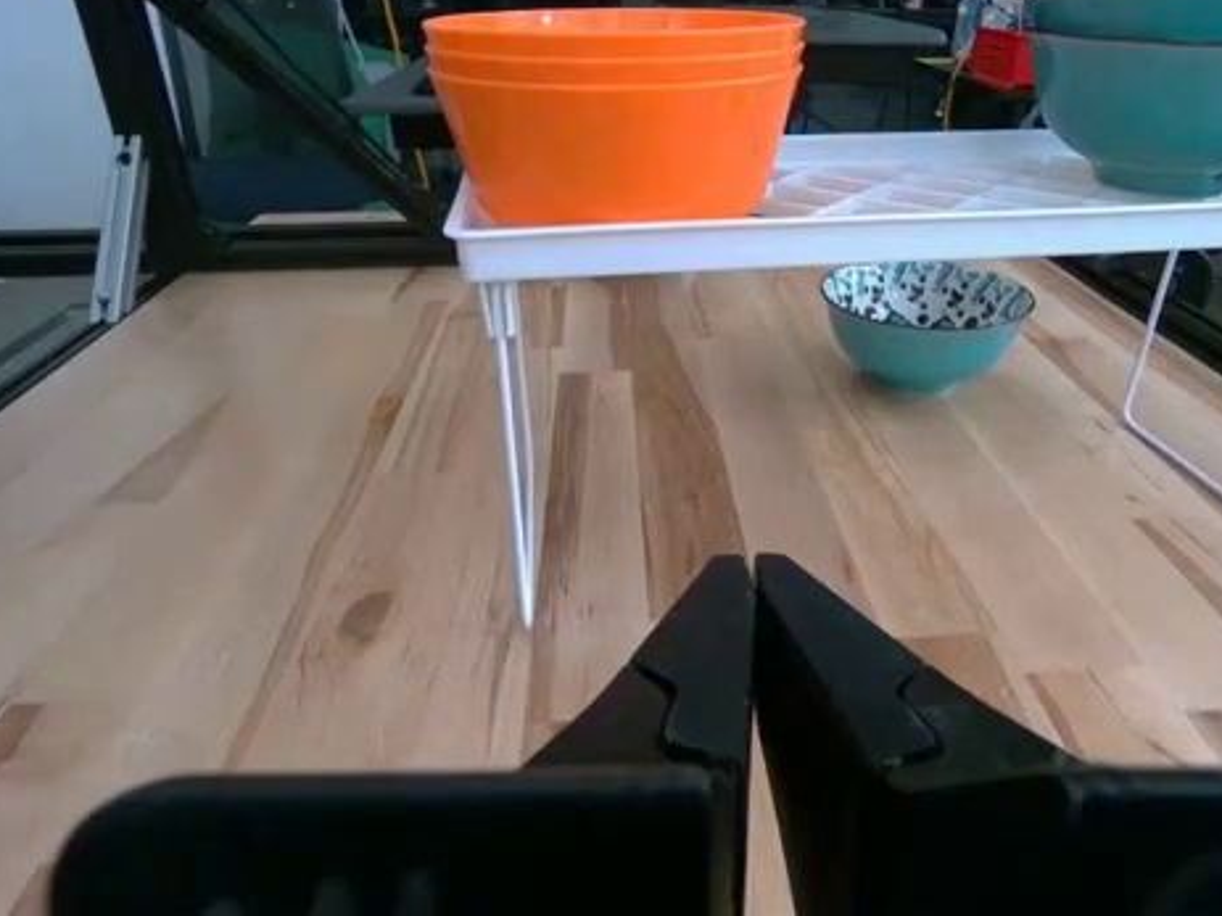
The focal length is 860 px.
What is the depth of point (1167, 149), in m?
0.292
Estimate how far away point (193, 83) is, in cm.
72.8
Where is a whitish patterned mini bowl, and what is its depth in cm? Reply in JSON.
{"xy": [903, 347], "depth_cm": 46.5}
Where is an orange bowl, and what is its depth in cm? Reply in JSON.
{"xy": [581, 151], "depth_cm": 25.6}
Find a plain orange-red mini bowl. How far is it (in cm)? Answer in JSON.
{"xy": [761, 62], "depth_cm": 25.8}
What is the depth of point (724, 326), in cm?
59.7
